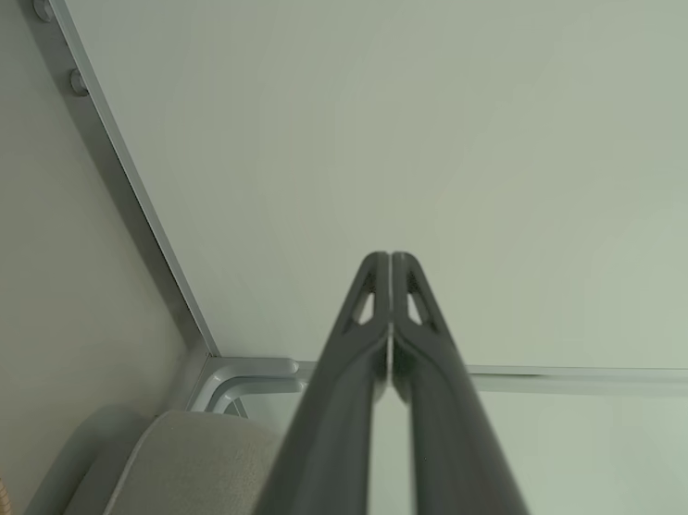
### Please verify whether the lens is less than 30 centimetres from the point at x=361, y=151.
No

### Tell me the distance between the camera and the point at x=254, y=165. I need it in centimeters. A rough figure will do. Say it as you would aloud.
Sixty-two centimetres

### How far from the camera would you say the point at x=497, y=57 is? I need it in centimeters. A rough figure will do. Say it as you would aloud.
Forty-eight centimetres

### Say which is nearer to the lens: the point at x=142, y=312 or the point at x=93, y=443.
The point at x=93, y=443

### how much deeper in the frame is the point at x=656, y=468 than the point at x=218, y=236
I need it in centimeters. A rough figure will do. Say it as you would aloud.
Nineteen centimetres

